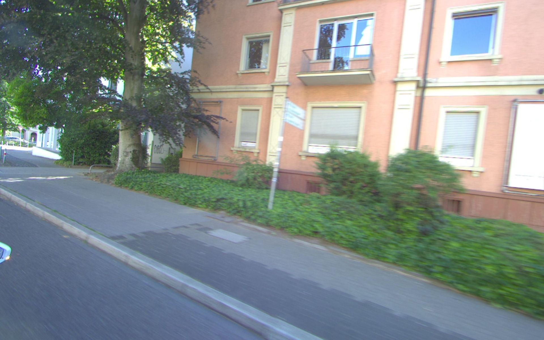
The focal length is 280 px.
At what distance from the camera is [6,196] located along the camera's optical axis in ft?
24.7

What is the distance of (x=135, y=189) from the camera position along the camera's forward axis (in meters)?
10.3

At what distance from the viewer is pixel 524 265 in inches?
150

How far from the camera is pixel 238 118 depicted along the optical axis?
13952 mm

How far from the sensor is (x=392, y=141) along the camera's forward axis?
1020 cm

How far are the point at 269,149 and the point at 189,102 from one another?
4.09 m

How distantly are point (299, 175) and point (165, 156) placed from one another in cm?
1297

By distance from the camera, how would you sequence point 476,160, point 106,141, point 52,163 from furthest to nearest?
point 52,163, point 106,141, point 476,160

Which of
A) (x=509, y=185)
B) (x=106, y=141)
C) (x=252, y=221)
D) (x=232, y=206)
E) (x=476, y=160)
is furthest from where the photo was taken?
(x=106, y=141)

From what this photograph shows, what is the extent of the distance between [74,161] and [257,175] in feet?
47.4

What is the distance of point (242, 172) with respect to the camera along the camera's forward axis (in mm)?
10698

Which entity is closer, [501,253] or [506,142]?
[501,253]

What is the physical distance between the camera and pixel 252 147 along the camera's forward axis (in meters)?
13.8

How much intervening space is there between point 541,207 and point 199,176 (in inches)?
513

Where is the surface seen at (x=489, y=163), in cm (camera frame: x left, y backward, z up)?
(-736, -950, 45)

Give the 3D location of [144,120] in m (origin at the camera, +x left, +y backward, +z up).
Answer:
(4.50, -9.75, 1.93)

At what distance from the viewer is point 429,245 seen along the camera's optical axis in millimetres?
4951

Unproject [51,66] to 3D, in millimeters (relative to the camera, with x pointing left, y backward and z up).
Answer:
(8946, -11262, 4295)

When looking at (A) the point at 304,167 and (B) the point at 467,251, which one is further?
(A) the point at 304,167

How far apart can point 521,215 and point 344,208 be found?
682 centimetres

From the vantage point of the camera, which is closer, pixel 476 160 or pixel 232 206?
pixel 232 206

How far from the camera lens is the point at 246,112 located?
45.7ft

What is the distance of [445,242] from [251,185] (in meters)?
6.97
